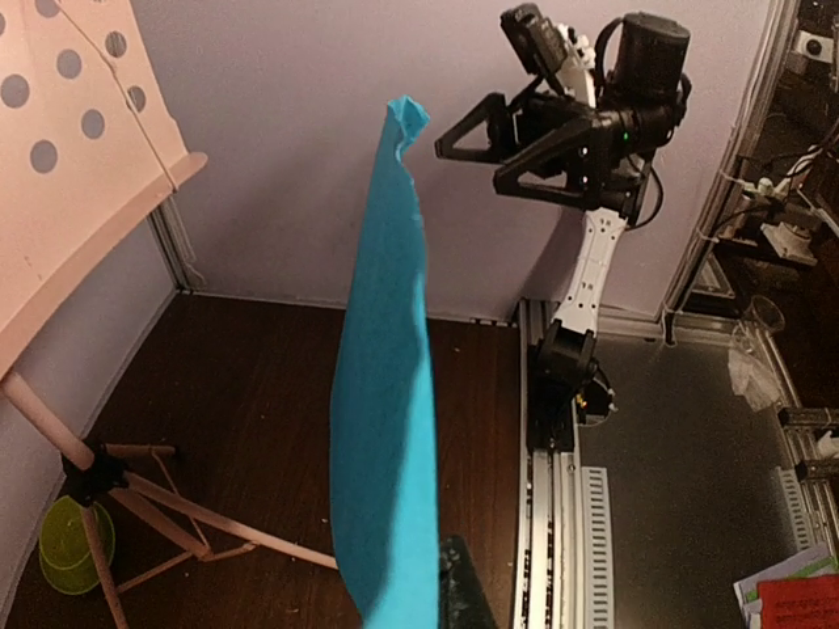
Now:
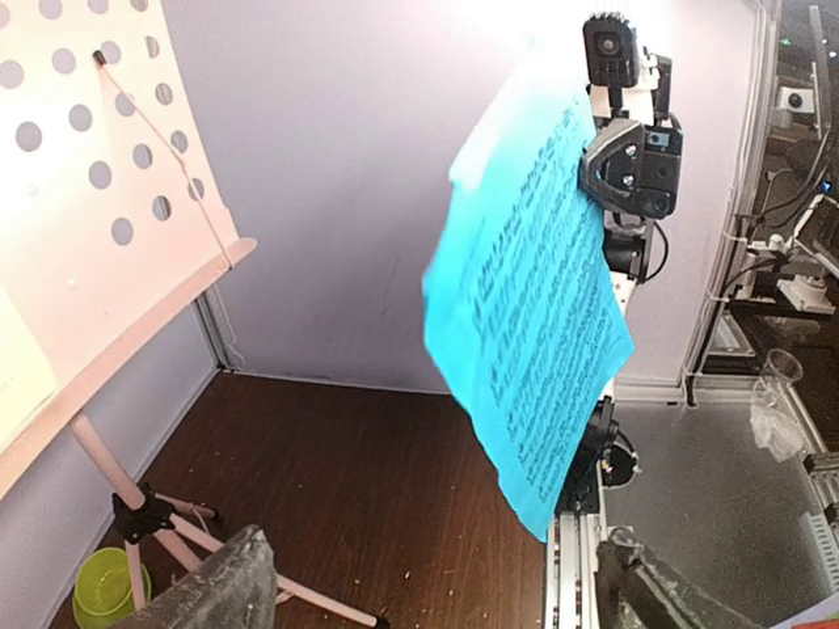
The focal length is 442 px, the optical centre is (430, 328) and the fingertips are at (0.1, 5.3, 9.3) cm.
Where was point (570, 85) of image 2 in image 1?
out of view
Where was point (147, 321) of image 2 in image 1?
[76, 262]
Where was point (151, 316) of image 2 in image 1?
[81, 255]
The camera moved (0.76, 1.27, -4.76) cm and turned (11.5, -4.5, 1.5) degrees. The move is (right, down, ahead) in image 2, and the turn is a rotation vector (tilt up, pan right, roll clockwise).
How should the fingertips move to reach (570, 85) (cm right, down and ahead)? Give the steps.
Same point in image 1: out of view, so can't triangulate
Depth by eye ≈ 18.7 cm
Right of the camera ≈ 6.9 cm
Down from the camera ≈ -11.9 cm
Offset = (right, down, depth) - fingertips = (6.9, -11.9, 18.7) - (0.1, 5.3, 9.3) = (6.8, -17.2, 9.4) cm
Between the fingers? no
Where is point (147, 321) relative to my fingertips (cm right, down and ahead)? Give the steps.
Same point in image 1: (76, 262)
Lens distortion: too large to triangulate
Depth by eye ≈ 26.0 cm
Right of the camera ≈ -19.4 cm
Down from the camera ≈ -0.4 cm
Offset = (right, down, depth) - fingertips = (-19.4, -0.4, 26.0) - (0.1, 5.3, 9.3) = (-19.5, -5.7, 16.7) cm
Between the fingers? no
